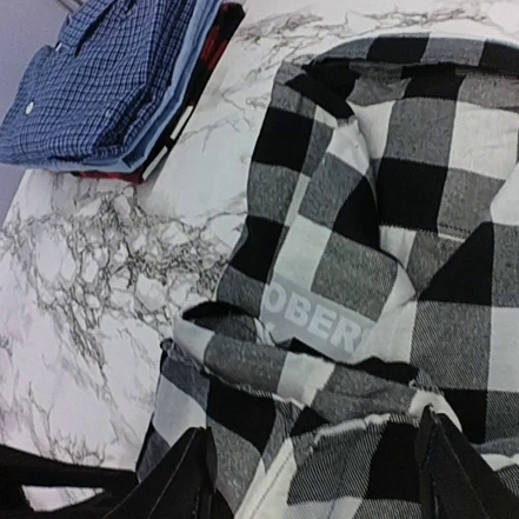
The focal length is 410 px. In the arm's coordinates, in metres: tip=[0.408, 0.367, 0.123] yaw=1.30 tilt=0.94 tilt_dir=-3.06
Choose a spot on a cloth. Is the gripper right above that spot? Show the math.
Cloth: at (420, 265)
Spot straight below the gripper: (373, 430)
Gap right in the image ≈ 0.017 m
Gap up in the image ≈ 0.081 m
Image right, in the arm's axes = (cos(yaw), sin(yaw)) = (cos(1.30), sin(1.30)) = (0.267, 0.964)
Image up, in the arm's axes = (-sin(yaw), cos(yaw)) = (-0.964, 0.267)
Move = gap right · image right + gap up · image up = 0.017 · (0.267, 0.964) + 0.081 · (-0.964, 0.267) = (-0.074, 0.038) m
Goal = tip + move = (0.408, 0.367) + (-0.074, 0.038) = (0.334, 0.405) m
Distance to move = √((-0.074)² + 0.038²) = 0.083 m
Lined up (within 0.02 m)? 0.083 ≥ 0.02, so no
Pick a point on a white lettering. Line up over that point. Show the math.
White lettering: at (324, 318)
Spot straight below the gripper: (373, 430)
Gap right in the image ≈ -0.033 m
Gap up in the image ≈ 0.055 m
Image right, in the arm's axes = (cos(yaw), sin(yaw)) = (cos(1.30), sin(1.30)) = (0.267, 0.964)
Image up, in the arm's axes = (-sin(yaw), cos(yaw)) = (-0.964, 0.267)
Move = gap right · image right + gap up · image up = -0.033 · (0.267, 0.964) + 0.055 · (-0.964, 0.267) = (-0.062, -0.017) m
Goal = tip + move = (0.408, 0.367) + (-0.062, -0.017) = (0.346, 0.350) m
Distance to move = √((-0.062)² + (-0.017)²) = 0.064 m
Lined up before the move (within 0.02 m)? 0.064 ≥ 0.02, so no
